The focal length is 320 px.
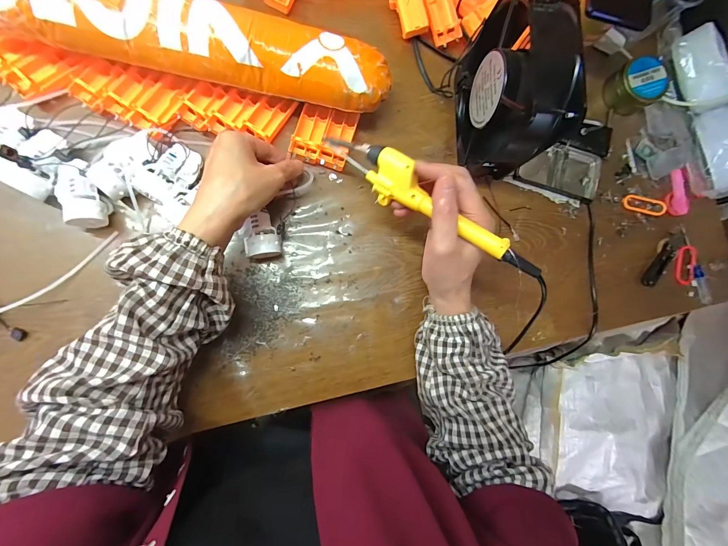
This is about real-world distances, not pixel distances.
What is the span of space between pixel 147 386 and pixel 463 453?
0.995ft

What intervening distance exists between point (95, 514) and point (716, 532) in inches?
39.14

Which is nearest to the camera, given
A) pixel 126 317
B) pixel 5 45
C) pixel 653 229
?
pixel 126 317

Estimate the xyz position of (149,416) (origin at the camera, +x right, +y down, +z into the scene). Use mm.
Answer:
(-164, 110, 244)

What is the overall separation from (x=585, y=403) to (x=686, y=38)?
1.781 feet

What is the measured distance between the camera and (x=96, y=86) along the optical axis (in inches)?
13.53

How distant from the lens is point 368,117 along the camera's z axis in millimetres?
404

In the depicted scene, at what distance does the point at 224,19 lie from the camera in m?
0.300

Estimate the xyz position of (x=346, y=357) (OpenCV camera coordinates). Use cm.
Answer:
(-2.1, 10.0, 37.5)

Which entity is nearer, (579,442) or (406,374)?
(406,374)

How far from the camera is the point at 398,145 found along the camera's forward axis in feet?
1.342

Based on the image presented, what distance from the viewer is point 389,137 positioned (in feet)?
1.338

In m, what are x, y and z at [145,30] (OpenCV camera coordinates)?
(-0.204, -0.227, 0.297)

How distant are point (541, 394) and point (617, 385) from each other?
0.485 ft

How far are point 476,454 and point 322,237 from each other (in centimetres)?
28.7

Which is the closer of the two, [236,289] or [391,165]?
[391,165]

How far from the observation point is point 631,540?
2.073 feet

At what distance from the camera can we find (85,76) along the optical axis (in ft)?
1.123

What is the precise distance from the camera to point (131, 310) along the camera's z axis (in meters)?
0.240

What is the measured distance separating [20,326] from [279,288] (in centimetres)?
26.2

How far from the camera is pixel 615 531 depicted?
574 millimetres

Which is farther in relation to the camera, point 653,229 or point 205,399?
point 653,229

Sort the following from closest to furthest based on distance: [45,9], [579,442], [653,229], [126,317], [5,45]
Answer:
1. [126,317]
2. [45,9]
3. [5,45]
4. [653,229]
5. [579,442]
